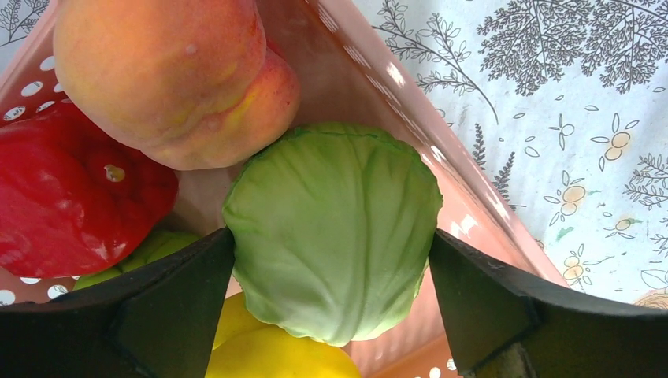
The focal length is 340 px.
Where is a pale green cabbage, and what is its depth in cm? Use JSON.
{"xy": [335, 200], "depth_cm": 12.1}
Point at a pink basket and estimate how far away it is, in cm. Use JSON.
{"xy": [360, 90], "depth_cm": 17.0}
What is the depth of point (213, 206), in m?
0.197
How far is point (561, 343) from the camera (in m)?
0.062
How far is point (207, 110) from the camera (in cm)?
10.4
